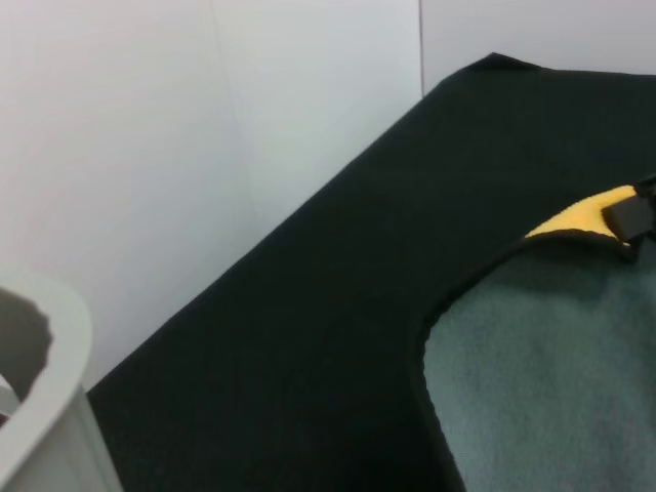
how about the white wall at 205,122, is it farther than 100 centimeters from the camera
no
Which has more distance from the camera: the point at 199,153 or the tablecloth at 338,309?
the point at 199,153
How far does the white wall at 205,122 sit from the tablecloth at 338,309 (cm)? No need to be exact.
21 centimeters
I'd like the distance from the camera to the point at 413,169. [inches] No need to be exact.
26 inches
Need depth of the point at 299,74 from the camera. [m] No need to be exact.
0.66 meters
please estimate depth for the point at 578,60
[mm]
826 millimeters
